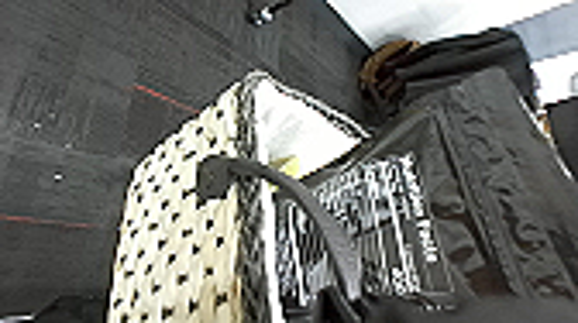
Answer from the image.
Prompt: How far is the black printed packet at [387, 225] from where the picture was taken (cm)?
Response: Approximately 19.3 centimetres.

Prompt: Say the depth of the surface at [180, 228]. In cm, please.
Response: Approximately 22.6 centimetres.

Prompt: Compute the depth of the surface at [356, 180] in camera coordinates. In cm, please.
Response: Approximately 21.3 centimetres.

